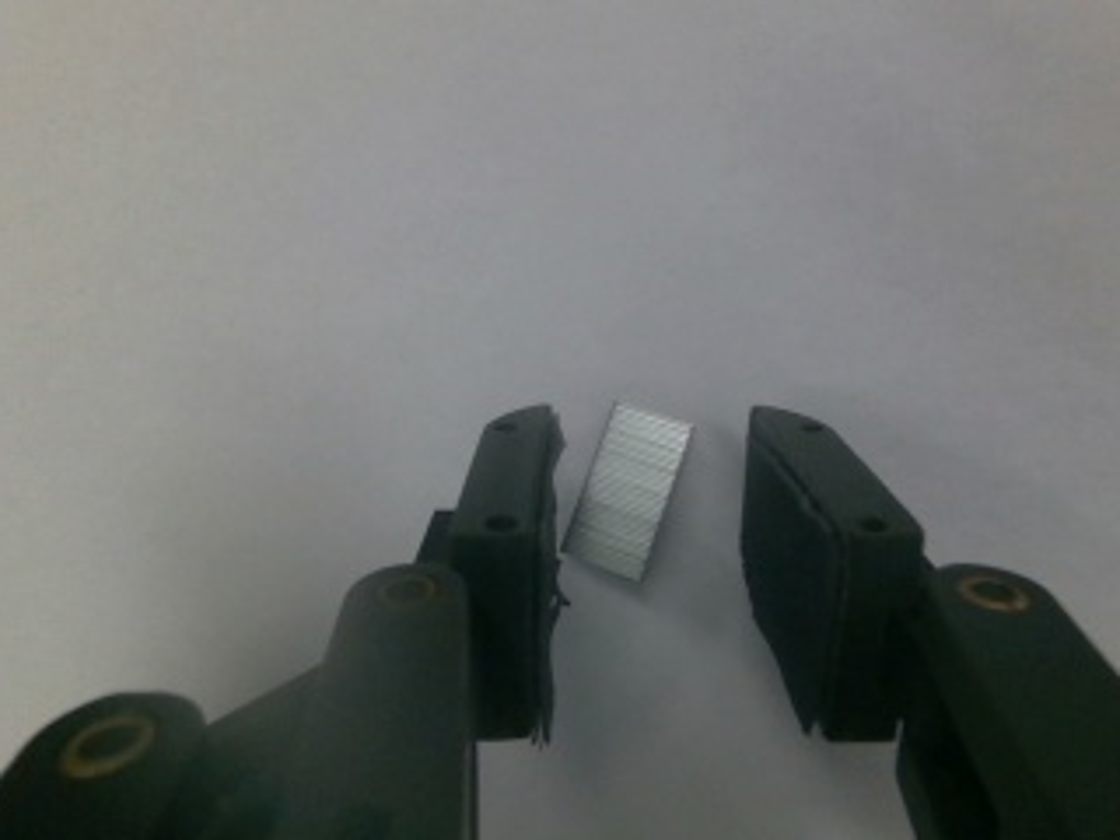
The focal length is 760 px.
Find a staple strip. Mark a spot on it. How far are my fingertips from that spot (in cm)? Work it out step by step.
Where the fingertips would meet: pixel (643, 463), depth: about 11.2 cm
Staple strip: pixel (631, 488), depth: about 11.1 cm
Ahead = object depth - fingertip depth = 11.1 - 11.2 = -0.1 cm
Right of the fingertips: about -0.2 cm
Down from the fingertips: about 0.4 cm
Distance = sqrt(ahead^2 + right^2 + down^2) = sqrt((-0.1)^2 + (-0.2)^2 + 0.4^2) = 0.5 cm
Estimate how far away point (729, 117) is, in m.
0.13
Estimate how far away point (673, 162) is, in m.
0.13
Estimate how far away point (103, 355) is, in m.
0.14
